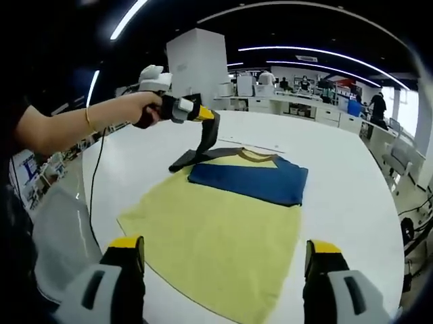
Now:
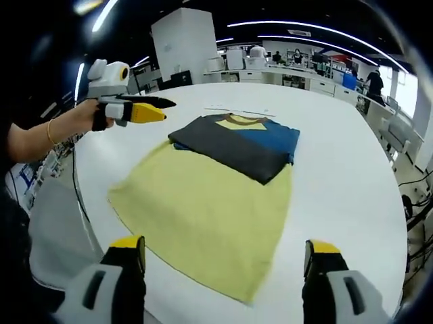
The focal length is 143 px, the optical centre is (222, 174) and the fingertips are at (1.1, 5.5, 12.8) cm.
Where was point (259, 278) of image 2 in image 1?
[267, 307]
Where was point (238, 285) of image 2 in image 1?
[247, 311]
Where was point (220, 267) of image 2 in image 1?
[231, 297]
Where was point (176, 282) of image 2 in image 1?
[187, 308]
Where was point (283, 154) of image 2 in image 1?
[292, 193]
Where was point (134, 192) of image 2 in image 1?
[146, 218]
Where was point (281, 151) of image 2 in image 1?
[291, 190]
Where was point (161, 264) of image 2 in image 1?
[172, 291]
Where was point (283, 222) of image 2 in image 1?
[291, 255]
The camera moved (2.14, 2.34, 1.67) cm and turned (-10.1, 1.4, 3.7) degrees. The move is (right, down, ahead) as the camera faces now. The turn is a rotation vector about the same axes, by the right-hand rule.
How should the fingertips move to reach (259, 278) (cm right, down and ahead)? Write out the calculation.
Same point in image 1: (267, 307)
Lens distortion: too large to triangulate
Depth by eye ≈ 13.5 cm
Right of the camera ≈ 4.4 cm
Down from the camera ≈ 12.6 cm
From the fingertips = (right, down, depth) - fingertips = (4.4, 12.6, 13.5) - (1.1, 5.5, 12.8) = (3.3, 7.1, 0.7) cm
Would closing now pinch that exact spot? no
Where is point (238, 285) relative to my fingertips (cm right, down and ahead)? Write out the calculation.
Same point in image 1: (247, 311)
Lens distortion: too large to triangulate
Depth by eye ≈ 13.3 cm
Right of the camera ≈ 1.9 cm
Down from the camera ≈ 13.4 cm
From the fingertips = (right, down, depth) - fingertips = (1.9, 13.4, 13.3) - (1.1, 5.5, 12.8) = (0.8, 7.9, 0.5) cm
Would closing now pinch that exact spot? no
